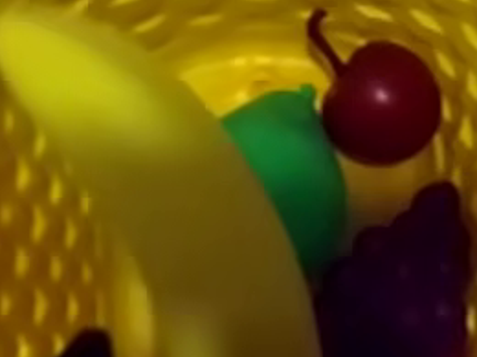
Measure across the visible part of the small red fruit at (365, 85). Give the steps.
Physical size ≈ 4.0 cm
Opposite edges: (327, 92), (432, 74)
Apparent size = √((432 - 327)² + (92 - 74)²) = 107 px
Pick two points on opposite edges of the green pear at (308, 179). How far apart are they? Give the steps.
Physical size ≈ 5.7 cm
Opposite edges: (261, 96), (342, 238)
Apparent size = √((342 - 261)² + (238 - 96)²) = 163 px
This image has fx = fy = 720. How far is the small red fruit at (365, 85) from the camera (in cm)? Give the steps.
Depth = focal length × physical size / apparent size = 720 × 4.0 / 107 = 26.9 cm
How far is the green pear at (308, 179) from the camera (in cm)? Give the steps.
Depth = focal length × physical size / apparent size = 720 × 5.7 / 163 = 25.2 cm
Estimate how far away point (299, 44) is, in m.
0.292
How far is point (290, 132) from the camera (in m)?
0.240
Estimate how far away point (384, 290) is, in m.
0.230
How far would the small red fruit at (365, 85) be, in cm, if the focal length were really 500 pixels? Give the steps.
Depth = focal length × physical size / apparent size = 500 × 4.0 / 107 = 18.7 cm
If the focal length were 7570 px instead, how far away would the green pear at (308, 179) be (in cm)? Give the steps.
Depth = focal length × physical size / apparent size = 7570 × 5.7 / 163 = 264.7 cm
